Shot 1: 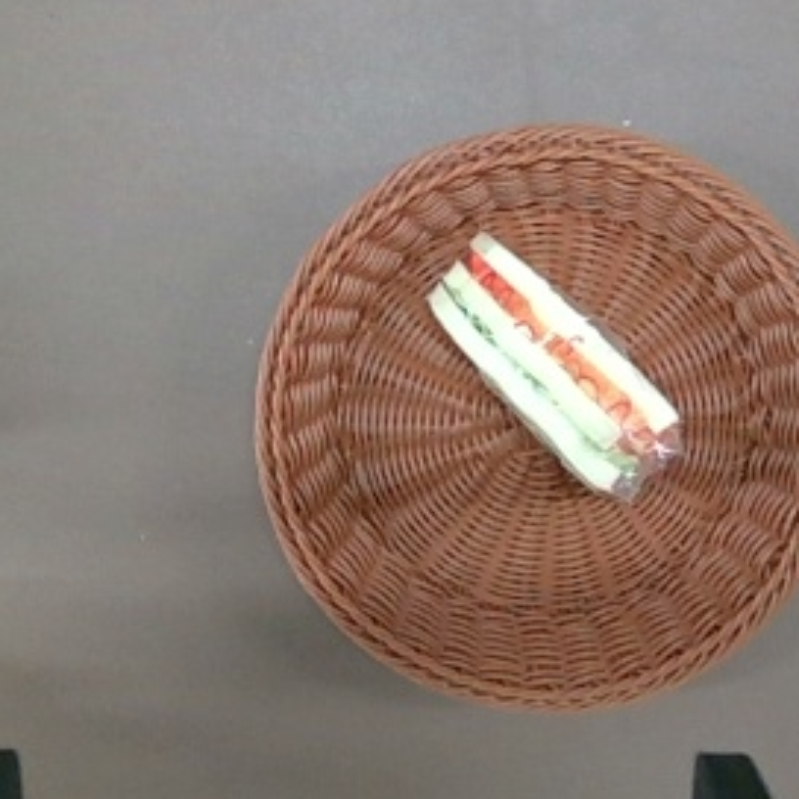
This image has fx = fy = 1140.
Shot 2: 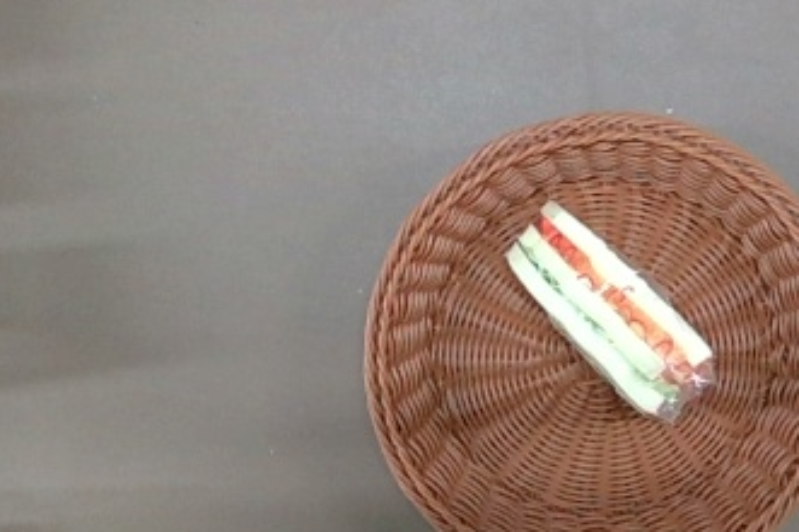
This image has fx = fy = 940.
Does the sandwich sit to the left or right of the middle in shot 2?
right
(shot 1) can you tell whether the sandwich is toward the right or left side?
right
